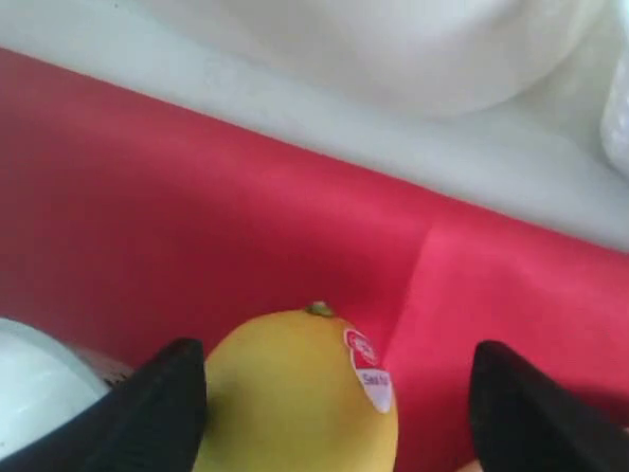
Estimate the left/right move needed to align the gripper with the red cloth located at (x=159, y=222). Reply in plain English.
With respect to the gripper tips, the lateral displacement of the red cloth is 6.2 centimeters left.
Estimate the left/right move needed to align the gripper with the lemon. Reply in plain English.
With respect to the gripper tips, the lateral displacement of the lemon is 0.9 centimeters left.
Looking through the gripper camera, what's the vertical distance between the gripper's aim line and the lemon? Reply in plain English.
The end-effector-frame vertical offset from the gripper line to the lemon comes out to 0.5 centimeters down.
